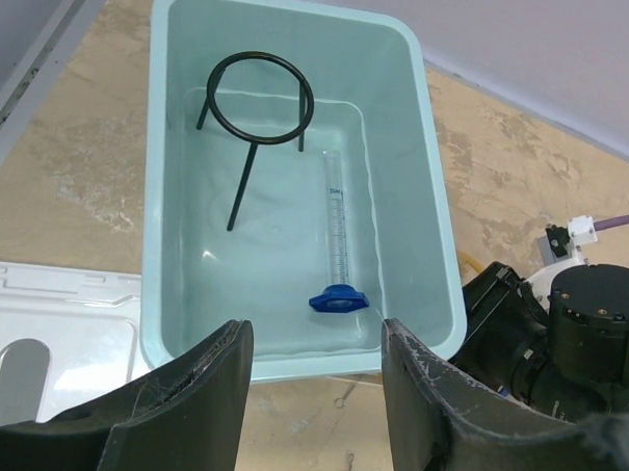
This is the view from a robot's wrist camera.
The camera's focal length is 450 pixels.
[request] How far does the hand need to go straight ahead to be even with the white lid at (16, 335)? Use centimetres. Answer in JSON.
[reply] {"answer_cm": 10.4}
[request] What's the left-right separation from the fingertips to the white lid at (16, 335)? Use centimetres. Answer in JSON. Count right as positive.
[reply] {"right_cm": -24.5}
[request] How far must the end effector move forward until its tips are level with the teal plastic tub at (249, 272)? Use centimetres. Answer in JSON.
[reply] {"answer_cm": 19.1}
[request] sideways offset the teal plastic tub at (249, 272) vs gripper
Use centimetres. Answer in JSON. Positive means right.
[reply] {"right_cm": -7.8}
